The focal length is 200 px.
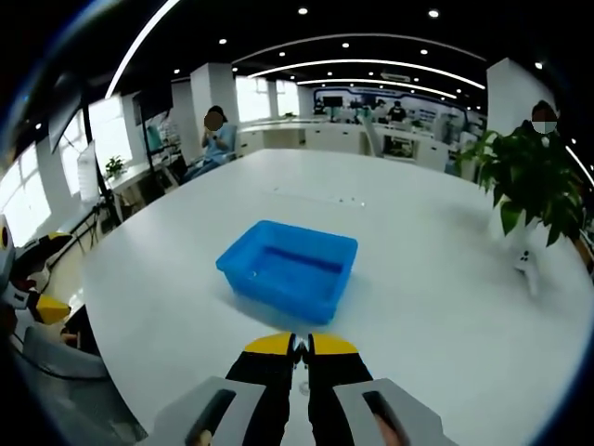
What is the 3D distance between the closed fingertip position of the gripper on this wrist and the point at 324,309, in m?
0.082

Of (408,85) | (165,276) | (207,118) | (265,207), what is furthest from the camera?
(408,85)

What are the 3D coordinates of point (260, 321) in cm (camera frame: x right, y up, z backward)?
(-5.1, -11.0, -23.4)

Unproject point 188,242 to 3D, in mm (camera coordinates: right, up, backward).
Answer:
(-243, -12, -384)

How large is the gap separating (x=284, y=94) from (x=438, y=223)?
666.6 cm

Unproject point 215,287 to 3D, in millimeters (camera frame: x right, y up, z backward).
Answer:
(-131, -80, -280)

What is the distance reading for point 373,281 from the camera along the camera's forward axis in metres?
0.276

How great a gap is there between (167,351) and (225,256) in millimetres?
165

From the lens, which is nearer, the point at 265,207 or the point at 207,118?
the point at 265,207

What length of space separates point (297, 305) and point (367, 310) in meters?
0.094

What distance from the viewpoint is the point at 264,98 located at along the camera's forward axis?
4.889 meters

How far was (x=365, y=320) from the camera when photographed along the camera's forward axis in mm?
225

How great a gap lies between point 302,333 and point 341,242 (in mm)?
137

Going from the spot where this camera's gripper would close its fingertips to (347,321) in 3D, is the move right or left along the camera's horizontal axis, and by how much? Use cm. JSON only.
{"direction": "right", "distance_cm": 5.7}

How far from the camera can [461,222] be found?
1.271ft

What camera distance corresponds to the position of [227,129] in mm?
1904

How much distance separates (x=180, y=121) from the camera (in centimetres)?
328.4

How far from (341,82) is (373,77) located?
3.514 feet

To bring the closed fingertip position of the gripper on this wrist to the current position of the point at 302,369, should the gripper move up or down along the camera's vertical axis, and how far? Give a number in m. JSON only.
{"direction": "down", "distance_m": 0.084}

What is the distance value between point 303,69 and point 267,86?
129.5 cm

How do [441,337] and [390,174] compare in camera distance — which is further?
[390,174]

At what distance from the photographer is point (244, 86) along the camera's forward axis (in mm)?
4161

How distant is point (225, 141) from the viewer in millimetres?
1922

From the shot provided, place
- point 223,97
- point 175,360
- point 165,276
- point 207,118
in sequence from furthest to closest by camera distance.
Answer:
point 223,97 > point 207,118 > point 165,276 > point 175,360

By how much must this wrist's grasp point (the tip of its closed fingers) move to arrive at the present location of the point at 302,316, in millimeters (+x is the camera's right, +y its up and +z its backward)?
(-1, -39, -108)

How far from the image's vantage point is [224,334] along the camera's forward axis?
21.6cm

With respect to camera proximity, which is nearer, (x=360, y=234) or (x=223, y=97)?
(x=360, y=234)
